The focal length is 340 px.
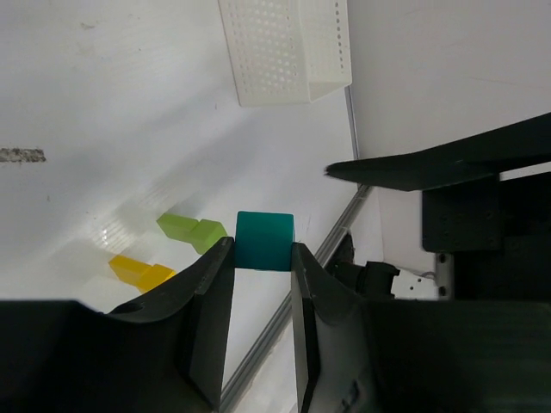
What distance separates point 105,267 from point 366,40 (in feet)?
2.095

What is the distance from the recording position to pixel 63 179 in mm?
267

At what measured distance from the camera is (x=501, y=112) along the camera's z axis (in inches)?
24.67

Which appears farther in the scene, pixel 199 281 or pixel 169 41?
pixel 169 41

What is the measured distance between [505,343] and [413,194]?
2.852 ft

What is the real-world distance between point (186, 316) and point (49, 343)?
38 mm

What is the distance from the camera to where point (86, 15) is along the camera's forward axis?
0.266 m

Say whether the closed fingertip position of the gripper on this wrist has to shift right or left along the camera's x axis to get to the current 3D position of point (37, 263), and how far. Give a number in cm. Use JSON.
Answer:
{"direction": "left", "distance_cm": 17.8}

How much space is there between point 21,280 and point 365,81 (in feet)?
2.288

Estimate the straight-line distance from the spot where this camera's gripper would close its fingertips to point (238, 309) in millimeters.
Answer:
353

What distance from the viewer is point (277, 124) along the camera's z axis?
1.641 feet

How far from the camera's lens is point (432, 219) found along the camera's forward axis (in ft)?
0.695

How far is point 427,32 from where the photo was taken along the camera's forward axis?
0.613 m

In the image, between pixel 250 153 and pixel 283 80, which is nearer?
pixel 283 80

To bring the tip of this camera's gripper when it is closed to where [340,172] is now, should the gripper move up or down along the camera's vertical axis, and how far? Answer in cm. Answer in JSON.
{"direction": "up", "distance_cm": 3.7}

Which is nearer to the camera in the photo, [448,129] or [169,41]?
[169,41]

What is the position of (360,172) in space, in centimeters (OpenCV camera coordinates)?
(4.5, -2.0, 18.1)

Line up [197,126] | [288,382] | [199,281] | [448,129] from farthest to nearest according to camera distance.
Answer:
1. [448,129]
2. [288,382]
3. [197,126]
4. [199,281]

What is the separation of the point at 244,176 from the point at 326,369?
0.405 metres

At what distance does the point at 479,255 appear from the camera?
0.625 feet

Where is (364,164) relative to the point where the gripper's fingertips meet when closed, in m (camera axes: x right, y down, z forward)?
(0.053, -0.040, 0.028)

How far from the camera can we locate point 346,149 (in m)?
0.720

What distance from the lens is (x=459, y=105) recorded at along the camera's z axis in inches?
25.92

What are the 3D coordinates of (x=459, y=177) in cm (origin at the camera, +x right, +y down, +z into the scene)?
(9.9, -1.7, 18.1)

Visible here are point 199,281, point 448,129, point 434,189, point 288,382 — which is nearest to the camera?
point 199,281

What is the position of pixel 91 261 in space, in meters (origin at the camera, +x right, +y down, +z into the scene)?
(-0.161, 0.045, 0.294)

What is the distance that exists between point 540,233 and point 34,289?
337 mm
